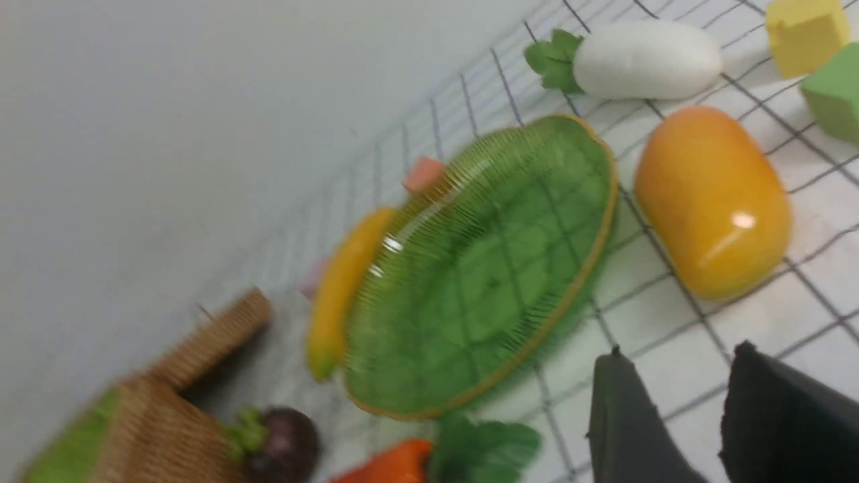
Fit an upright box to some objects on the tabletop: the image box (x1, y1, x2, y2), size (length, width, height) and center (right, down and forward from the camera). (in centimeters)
orange toy fruit: [634, 106, 793, 300], [9.6, 5.9, 5.3], [14.4, -1.8, 30.5] cm

